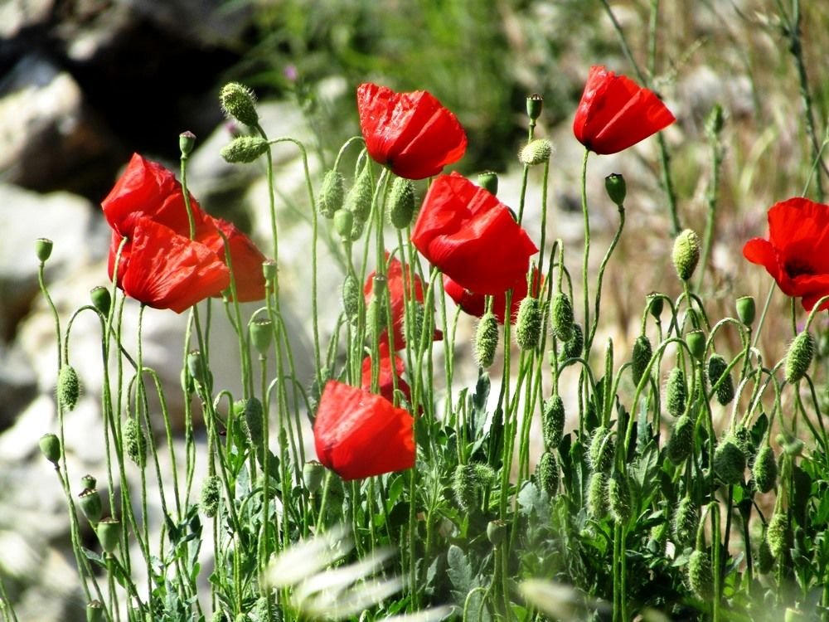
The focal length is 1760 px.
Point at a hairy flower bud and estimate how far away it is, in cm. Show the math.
Position in the image: (799, 357)
Edge pixels: (790, 383), (808, 331)
Size in pixels = √((808 − 790)² + (383 − 331)²) = 55 px
Actual size ≈ 2.0 cm
Depth = focal length × actual size / size in pixels = 1760 × 2.0 / 55 = 64.0 cm
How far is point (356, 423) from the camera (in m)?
0.592
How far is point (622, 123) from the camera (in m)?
0.667
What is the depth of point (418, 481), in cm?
67.7
